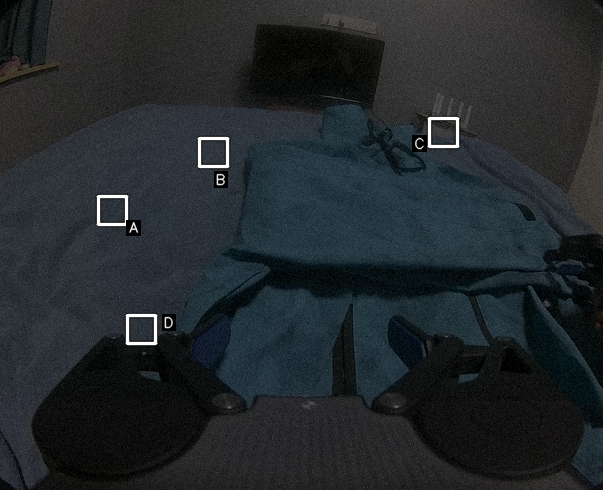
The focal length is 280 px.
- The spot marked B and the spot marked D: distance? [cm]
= 36.7
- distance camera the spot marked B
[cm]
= 45.5
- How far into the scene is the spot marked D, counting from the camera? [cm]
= 17.6
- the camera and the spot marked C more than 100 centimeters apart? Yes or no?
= yes
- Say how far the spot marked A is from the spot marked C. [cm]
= 169.6
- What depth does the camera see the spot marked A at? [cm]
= 27.6
